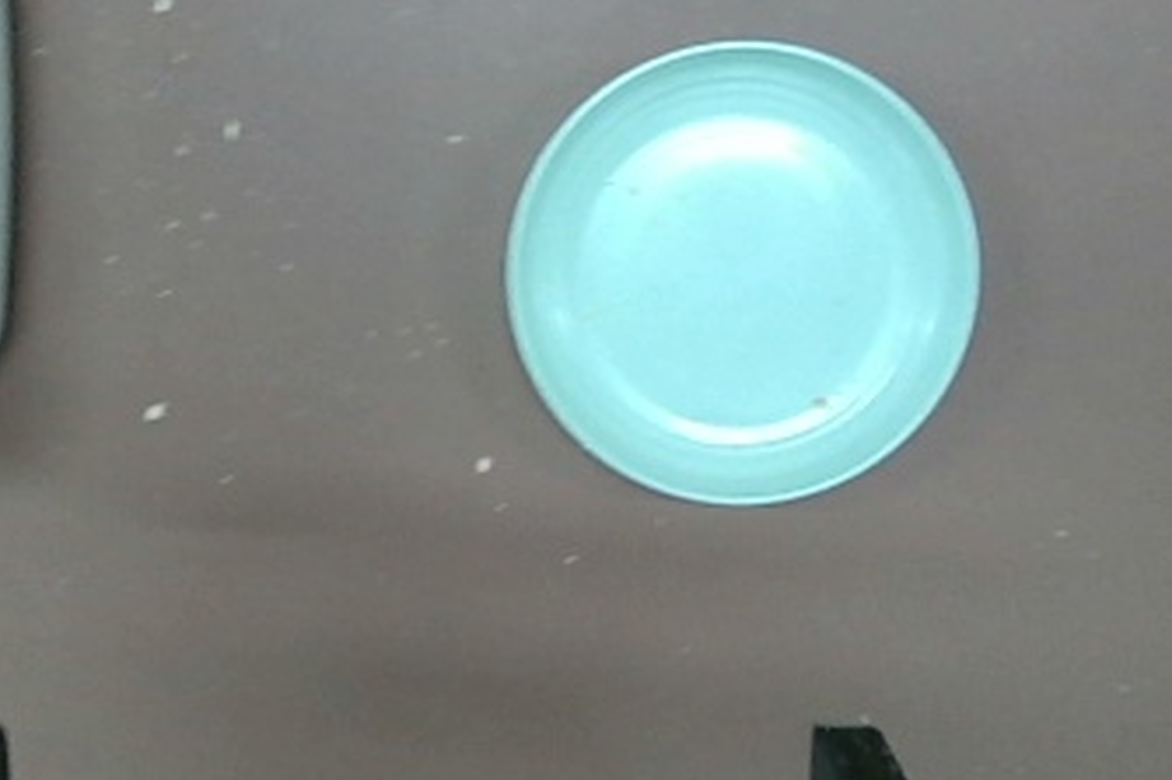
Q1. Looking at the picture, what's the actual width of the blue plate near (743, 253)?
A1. 20.0 centimetres

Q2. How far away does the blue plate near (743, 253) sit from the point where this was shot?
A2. 59.6 centimetres

